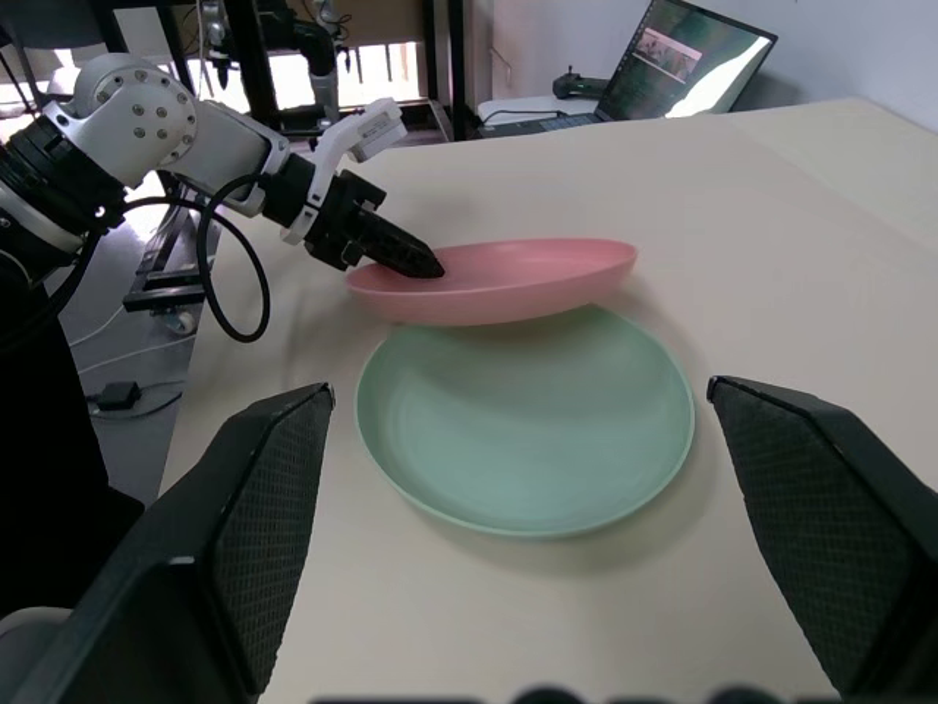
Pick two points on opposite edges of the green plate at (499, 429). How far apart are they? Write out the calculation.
Actual size ≈ 17.7 cm
Edge pixels: (367, 444), (692, 409)
Apparent size = √((692 - 367)² + (444 - 409)²) = 327 px
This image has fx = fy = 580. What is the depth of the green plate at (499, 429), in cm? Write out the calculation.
Depth = focal length × actual size / apparent size = 580 × 17.7 / 327 = 31.4 cm
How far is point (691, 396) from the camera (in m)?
0.32
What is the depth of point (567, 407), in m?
0.34
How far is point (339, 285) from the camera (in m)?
0.44
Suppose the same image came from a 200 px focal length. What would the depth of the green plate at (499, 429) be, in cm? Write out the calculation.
Depth = focal length × actual size / apparent size = 200 × 17.7 / 327 = 10.8 cm
